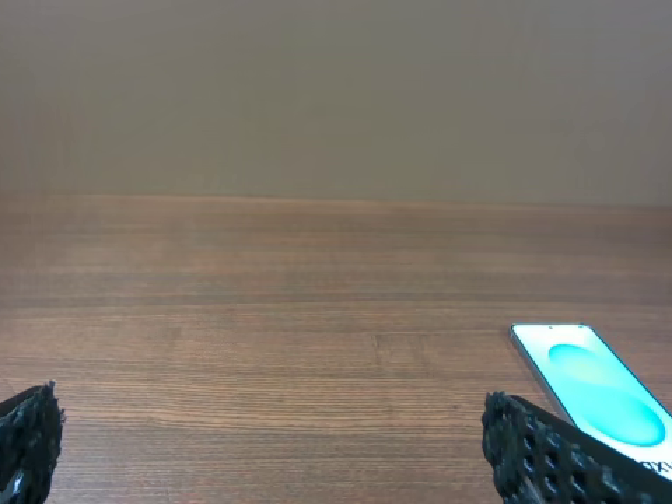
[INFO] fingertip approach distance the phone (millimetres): 165
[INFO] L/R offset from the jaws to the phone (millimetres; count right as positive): +229
